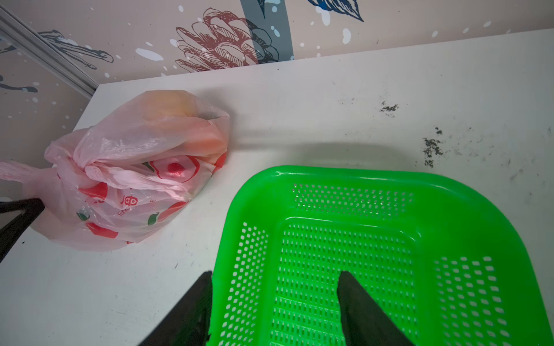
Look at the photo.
The separation between the fingertips and the green basket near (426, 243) measures 239 mm.
With the gripper as reference, the plastic bag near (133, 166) sits to the left.
The forward offset of the plastic bag from the gripper's fingertips along the gripper's axis is 166 mm.
